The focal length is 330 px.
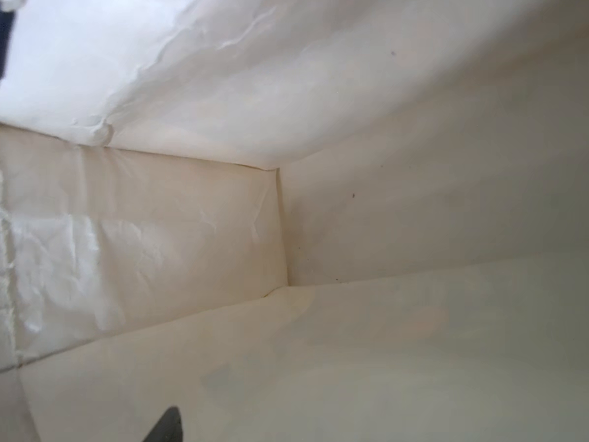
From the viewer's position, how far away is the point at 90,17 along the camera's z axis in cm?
11.4

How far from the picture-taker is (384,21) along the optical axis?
14.5 centimetres

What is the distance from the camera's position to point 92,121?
0.553 feet

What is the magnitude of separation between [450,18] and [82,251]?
0.21 meters

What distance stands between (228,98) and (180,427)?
14.6cm

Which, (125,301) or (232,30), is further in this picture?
(125,301)

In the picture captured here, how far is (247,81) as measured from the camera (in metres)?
0.17

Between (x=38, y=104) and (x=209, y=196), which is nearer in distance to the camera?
(x=38, y=104)

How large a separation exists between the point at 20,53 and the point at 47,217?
0.252 ft

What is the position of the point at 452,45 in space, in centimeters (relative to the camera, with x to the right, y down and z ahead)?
(7.6, -8.0, 17.1)

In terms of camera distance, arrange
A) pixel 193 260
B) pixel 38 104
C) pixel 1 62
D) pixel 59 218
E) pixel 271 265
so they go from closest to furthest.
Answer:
pixel 1 62 < pixel 38 104 < pixel 59 218 < pixel 193 260 < pixel 271 265

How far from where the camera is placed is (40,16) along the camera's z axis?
11.2 cm

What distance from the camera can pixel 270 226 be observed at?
29.5 centimetres

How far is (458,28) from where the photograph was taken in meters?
0.16

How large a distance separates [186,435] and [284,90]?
0.17 m

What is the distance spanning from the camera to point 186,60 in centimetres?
13.8

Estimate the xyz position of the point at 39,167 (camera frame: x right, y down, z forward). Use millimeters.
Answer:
(-138, -27, 170)

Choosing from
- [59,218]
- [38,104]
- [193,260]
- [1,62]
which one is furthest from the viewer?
[193,260]

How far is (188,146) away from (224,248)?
76 millimetres

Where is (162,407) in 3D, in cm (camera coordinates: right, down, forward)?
(-7.0, 9.2, 16.8)

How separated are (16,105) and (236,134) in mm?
118

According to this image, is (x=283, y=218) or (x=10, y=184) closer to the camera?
(x=10, y=184)

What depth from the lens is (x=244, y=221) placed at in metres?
0.28
